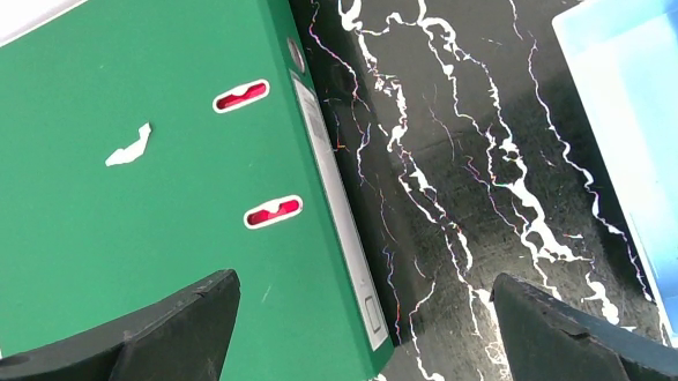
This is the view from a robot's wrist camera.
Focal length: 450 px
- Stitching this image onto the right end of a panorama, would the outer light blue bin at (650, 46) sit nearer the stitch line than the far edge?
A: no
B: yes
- A
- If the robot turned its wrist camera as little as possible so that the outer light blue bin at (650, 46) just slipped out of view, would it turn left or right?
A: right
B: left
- B
